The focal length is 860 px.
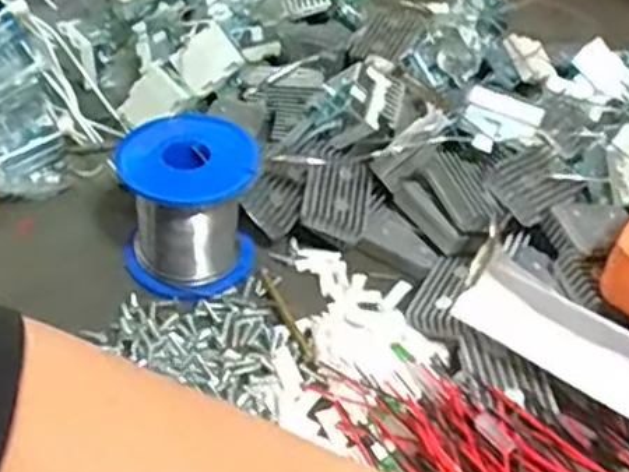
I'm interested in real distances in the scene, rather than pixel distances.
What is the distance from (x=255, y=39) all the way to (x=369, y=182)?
0.456 ft

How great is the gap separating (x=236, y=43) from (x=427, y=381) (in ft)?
0.810

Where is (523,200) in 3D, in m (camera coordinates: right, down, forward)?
(0.099, -0.017, 0.419)

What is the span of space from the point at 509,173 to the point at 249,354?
153mm

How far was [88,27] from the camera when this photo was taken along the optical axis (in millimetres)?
546

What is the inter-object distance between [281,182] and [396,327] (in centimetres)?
9.5

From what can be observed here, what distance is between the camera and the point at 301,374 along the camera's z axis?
0.381m

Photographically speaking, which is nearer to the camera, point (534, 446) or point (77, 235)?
point (534, 446)

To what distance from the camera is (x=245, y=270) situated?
16.86 inches

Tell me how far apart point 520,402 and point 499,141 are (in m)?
0.134

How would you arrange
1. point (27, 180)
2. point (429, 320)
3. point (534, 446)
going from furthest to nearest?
point (27, 180) > point (429, 320) > point (534, 446)

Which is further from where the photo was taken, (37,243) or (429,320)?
(37,243)

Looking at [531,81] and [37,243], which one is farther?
[531,81]

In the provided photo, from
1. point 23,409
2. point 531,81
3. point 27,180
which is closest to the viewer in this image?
point 23,409

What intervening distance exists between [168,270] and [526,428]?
177 millimetres

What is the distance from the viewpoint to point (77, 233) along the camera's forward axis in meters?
0.452

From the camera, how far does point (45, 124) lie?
17.53 inches

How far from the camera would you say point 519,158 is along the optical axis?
431 millimetres

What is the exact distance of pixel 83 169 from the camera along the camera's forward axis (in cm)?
46.3

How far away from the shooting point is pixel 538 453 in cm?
34.2

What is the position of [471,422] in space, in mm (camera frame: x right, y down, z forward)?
(65, 77, 354)

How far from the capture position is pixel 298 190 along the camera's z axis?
441 millimetres

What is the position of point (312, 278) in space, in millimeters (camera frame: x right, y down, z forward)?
(-1, 21, 429)
